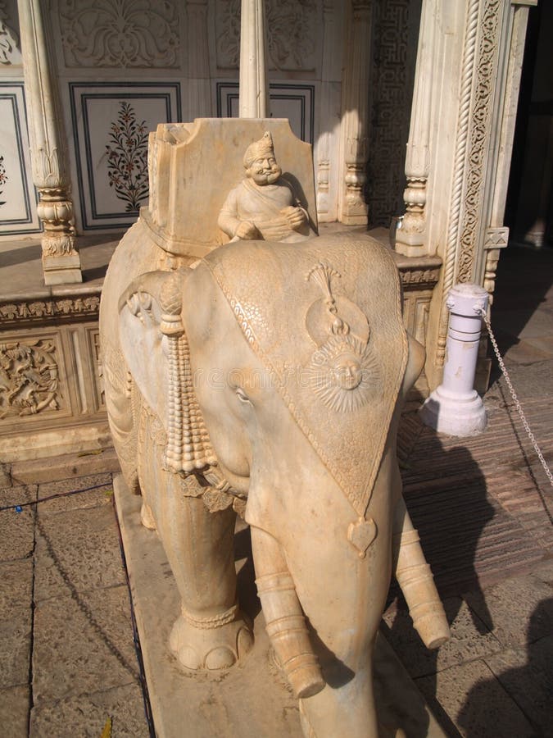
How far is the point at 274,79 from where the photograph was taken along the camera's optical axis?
6.63 m

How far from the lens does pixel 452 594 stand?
3072 mm

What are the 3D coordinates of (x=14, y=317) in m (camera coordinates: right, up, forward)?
(-1.72, 0.34, 4.11)

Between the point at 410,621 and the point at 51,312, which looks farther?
the point at 51,312

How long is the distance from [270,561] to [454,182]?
4.23m

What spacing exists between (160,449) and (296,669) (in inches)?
32.4

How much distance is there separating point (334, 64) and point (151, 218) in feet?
18.5

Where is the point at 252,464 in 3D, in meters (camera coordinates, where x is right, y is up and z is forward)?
(-0.05, -0.21, 1.40)

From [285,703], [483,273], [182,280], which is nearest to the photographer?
[182,280]

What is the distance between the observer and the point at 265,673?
2.23m

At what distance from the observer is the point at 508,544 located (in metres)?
3.44

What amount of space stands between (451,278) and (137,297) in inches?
154

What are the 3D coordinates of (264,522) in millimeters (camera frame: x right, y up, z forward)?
(-26, -329, 1339)

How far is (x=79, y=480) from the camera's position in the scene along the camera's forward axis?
4.15 meters

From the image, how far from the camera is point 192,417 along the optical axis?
156 centimetres

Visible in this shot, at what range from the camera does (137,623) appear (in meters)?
2.61

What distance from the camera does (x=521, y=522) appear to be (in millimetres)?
3635

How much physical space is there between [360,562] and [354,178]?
6450mm

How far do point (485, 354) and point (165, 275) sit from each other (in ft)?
14.5

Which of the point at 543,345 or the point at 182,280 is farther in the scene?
the point at 543,345

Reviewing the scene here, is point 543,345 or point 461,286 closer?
point 461,286

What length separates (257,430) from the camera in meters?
1.35

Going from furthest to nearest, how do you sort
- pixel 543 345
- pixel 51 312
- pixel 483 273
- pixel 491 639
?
pixel 543 345
pixel 483 273
pixel 51 312
pixel 491 639
